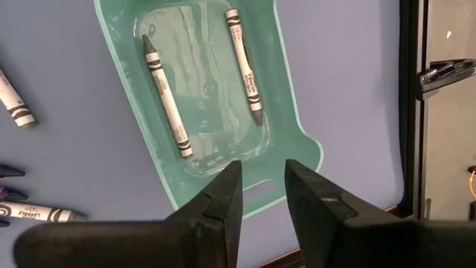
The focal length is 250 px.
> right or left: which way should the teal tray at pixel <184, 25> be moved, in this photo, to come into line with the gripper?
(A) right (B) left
(A)
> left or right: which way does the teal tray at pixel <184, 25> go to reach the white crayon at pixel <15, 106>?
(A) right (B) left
(B)
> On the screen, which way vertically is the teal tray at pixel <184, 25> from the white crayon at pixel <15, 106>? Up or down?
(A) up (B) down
(A)
